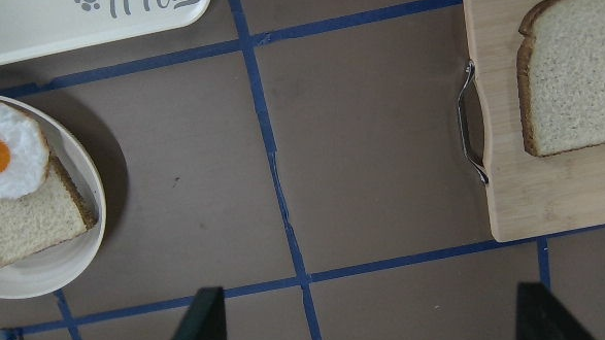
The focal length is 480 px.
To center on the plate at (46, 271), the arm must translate left.
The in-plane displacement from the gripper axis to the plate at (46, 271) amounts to 29 centimetres left and 12 centimetres down.
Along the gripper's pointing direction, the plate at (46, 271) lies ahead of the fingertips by 29 centimetres.
